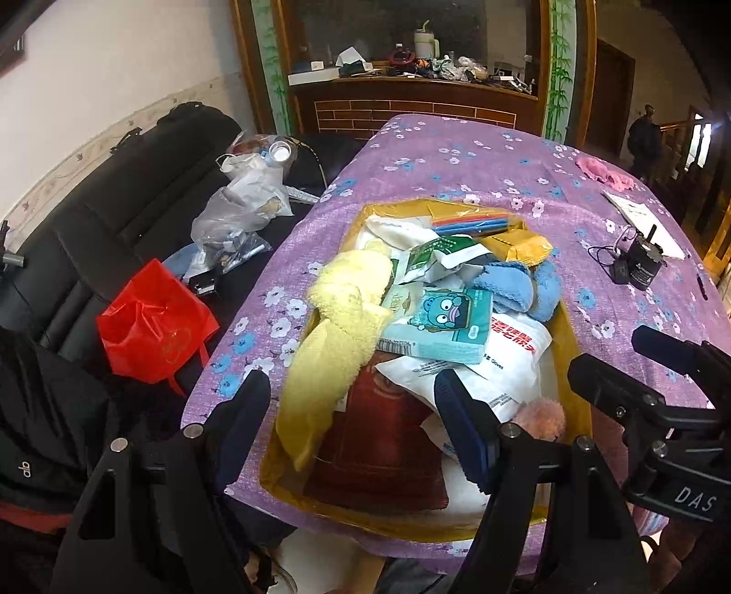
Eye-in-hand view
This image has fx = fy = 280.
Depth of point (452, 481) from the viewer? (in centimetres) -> About 13.5cm.
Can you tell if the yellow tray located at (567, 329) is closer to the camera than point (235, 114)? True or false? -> true
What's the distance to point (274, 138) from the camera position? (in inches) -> 38.5in from the camera.
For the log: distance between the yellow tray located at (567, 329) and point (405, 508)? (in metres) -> Straight line: 0.162m.
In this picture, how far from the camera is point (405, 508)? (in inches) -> 4.9in, roughly.
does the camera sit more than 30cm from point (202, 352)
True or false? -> true
